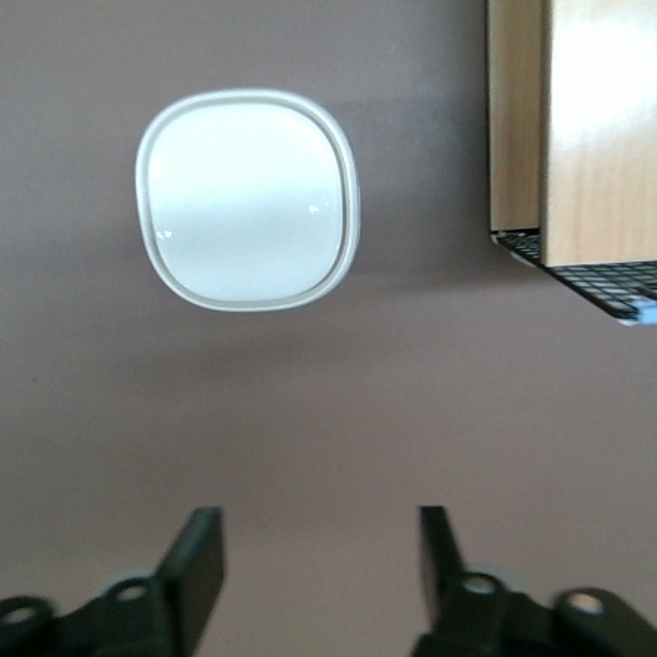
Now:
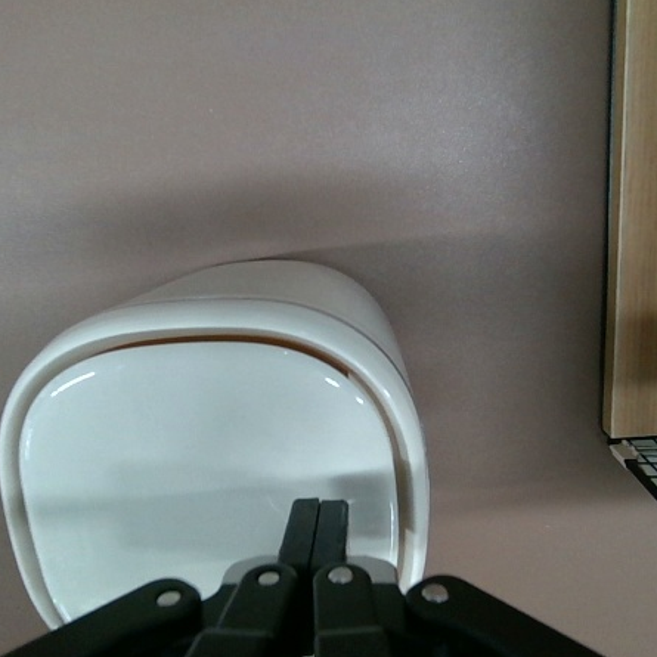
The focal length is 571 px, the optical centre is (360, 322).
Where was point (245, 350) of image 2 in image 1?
[266, 107]
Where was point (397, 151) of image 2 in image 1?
[354, 41]
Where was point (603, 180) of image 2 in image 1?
[483, 61]
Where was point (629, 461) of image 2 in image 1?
[500, 238]
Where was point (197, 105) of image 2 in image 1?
[227, 10]
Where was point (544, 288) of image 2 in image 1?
[448, 133]
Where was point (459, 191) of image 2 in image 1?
[393, 67]
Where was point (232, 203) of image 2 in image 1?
[249, 74]
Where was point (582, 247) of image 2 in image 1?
[472, 105]
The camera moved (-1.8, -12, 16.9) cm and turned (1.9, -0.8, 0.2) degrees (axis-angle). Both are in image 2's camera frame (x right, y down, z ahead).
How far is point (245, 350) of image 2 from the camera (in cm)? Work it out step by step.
Match in image 1: (266, 107)
Lens distortion: small
Corrected for the turn = (266, 107) rotated by (-1.9, 0.8, -0.2) degrees = (275, 129)
Shift in y = 129 − 350 = -221 px
Pixels from centre = 129 − 322 = -193 px
Depth = (focal length × move down − pixels from centre × move ahead) / shift = (571 × (-12) − (-193) × 16.9) / (-221) = (-6852 − (-3261.7)) / (-221) = -3590.3 / (-221) = 16.2 cm
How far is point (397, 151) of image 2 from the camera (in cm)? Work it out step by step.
Match in image 1: (354, 41)
Lens distortion: small
Corrected for the turn = (354, 41) rotated by (-1.9, 0.8, -0.2) degrees = (361, 64)
Shift in y = 64 − 151 = -87 px
Pixels from centre = 64 − 322 = -258 px
Depth = (focal length × move down − pixels from centre × move ahead) / shift = (571 × (-12) − (-258) × 16.9) / (-87) = (-6852 − (-4360.2)) / (-87) = -2491.8 / (-87) = 28.6 cm
